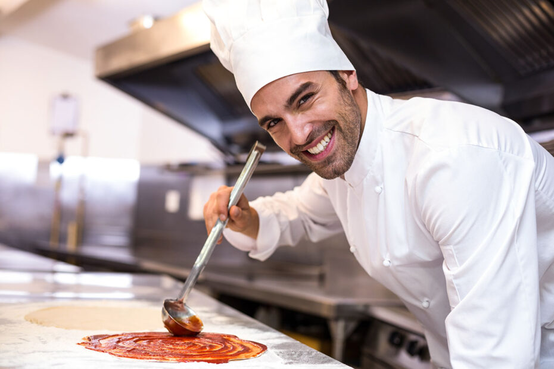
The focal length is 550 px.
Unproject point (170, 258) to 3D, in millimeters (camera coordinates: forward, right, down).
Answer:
(3715, -713, 493)

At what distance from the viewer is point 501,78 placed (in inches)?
75.5

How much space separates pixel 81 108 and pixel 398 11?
3793mm

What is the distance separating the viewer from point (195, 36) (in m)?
2.15

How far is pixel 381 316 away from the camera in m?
1.91

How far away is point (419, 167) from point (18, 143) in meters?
4.39

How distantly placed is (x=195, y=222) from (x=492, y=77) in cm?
274

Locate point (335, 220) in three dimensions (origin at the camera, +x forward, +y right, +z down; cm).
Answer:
(165, 18, 11)

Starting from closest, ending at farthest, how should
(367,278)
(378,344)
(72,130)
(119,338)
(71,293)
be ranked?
(119,338), (71,293), (378,344), (367,278), (72,130)

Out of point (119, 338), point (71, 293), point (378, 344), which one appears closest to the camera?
point (119, 338)

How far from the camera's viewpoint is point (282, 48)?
44.9 inches

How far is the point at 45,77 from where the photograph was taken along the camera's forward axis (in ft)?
15.6

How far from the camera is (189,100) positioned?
10.4 feet

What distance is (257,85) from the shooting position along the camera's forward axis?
1.15m

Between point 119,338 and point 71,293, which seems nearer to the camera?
point 119,338

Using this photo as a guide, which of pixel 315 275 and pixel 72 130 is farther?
pixel 72 130

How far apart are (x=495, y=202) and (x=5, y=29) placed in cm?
456

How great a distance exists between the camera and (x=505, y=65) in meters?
1.87

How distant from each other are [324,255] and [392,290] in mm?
1582

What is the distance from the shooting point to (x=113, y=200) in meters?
4.89

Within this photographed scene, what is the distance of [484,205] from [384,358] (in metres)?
1.10

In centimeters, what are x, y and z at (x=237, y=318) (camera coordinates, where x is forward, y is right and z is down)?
(134, -9, 33)

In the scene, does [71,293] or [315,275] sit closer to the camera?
[71,293]
